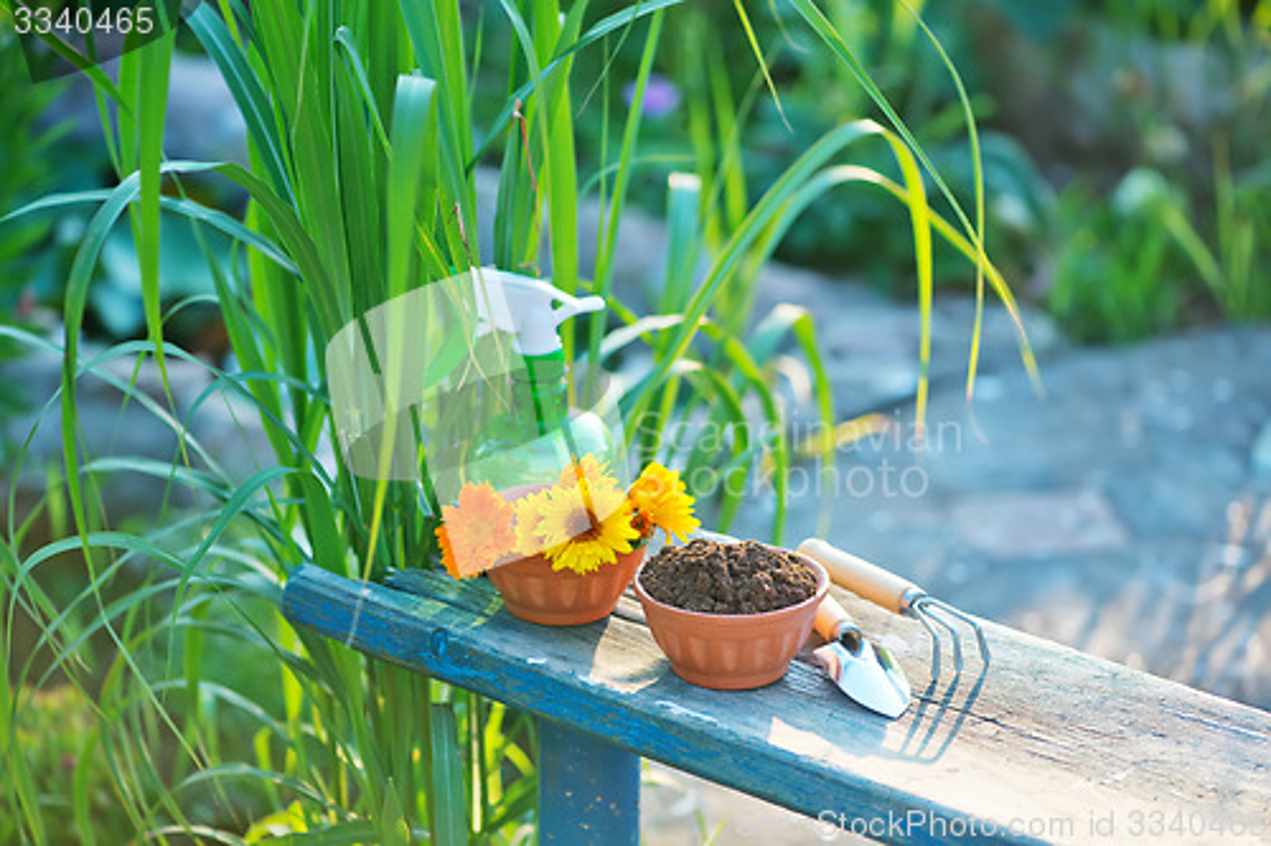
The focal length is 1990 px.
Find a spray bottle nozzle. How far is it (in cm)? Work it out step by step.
Pixel: (527, 308)
Edge pixels: (474, 290), (601, 308)
Apparent size = sqrt((601 - 474)**2 + (308 - 290)**2) = 128 px
Physical size ~ 9.3 cm
Distance = focal length * physical size / apparent size = 1990 * 9.3 / 128 = 144.6 cm
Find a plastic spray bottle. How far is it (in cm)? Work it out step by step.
Pixel: (535, 387)
Edge pixels: (524, 278), (545, 481)
Apparent size = sqrt((545 - 524)**2 + (481 - 278)**2) = 204 px
Physical size ~ 15.2 cm
Distance = focal length * physical size / apparent size = 1990 * 15.2 / 204 = 148.3 cm
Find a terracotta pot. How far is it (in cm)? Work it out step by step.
Pixel: (733, 638)
Edge pixels: (659, 646), (809, 631)
Apparent size = sqrt((809 - 659)**2 + (646 - 631)**2) = 151 px
Physical size ~ 10.4 cm
Distance = focal length * physical size / apparent size = 1990 * 10.4 / 151 = 137.1 cm
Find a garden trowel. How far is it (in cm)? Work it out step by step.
Pixel: (860, 664)
Edge pixels: (817, 611), (898, 715)
Apparent size = sqrt((898 - 817)**2 + (715 - 611)**2) = 132 px
Physical size ~ 9.2 cm
Distance = focal length * physical size / apparent size = 1990 * 9.2 / 132 = 138.7 cm
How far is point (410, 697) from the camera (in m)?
1.596
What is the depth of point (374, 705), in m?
1.632
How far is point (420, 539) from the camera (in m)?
1.573
